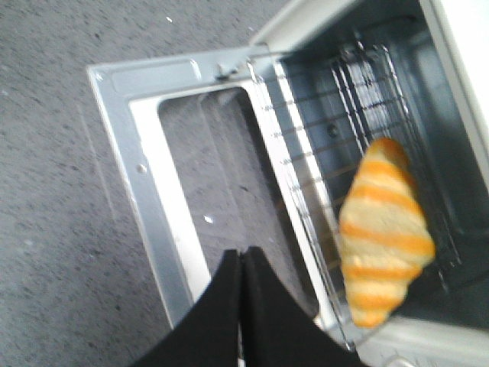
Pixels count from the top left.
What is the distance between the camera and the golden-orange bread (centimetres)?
27.3
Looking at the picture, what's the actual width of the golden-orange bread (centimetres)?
6.4
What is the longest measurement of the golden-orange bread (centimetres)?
13.3
